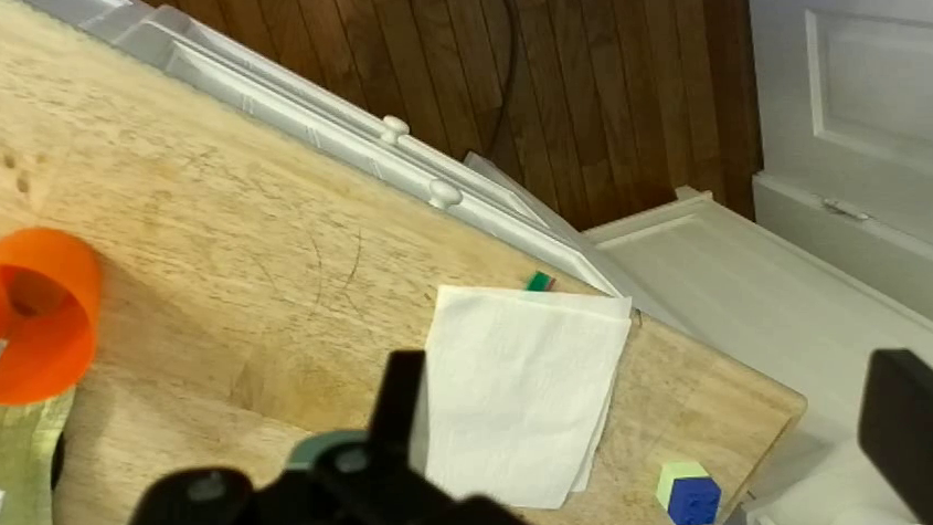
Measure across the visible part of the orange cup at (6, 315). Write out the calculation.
Real size ~ 8.5 cm
Endpoints: (0, 404), (13, 232)
Apparent size = sqrt((13 - 0)**2 + (404 - 232)**2) = 172 px
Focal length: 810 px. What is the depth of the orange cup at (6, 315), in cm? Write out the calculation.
Distance from the camera = focal length * real size / apparent size = 810 * 8.5 / 172 = 40.0 cm
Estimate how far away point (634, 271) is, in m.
1.350
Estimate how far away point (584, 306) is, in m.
0.562
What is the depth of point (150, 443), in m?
0.516
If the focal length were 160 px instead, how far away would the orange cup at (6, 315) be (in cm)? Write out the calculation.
Distance from the camera = focal length * real size / apparent size = 160 * 8.5 / 172 = 7.9 cm
